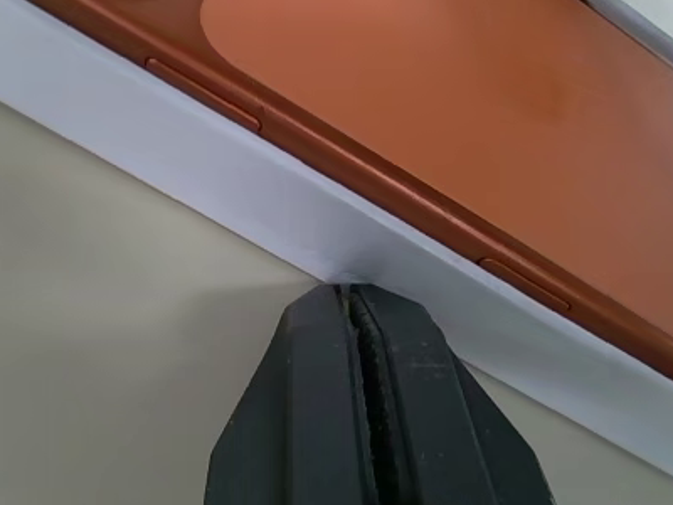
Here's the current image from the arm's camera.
Input: How far from the camera would you say the point at <537, 480> is in millimeters? Reply in plain English.
Output: Close to 64 millimetres.
Input: Say the depth of the white box @ <169, 152>. I need it in millimeters. Reply in plain English.
Output: About 88 millimetres from the camera.
Input: Could you estimate how far the point at <78, 253> is from the camera in millimeters? Reply in plain English.
Output: Roughly 86 millimetres from the viewpoint.
Input: What distance separates the point at <340, 276> from the camera in millimeters? Reply in plain English.
Output: Approximately 99 millimetres.
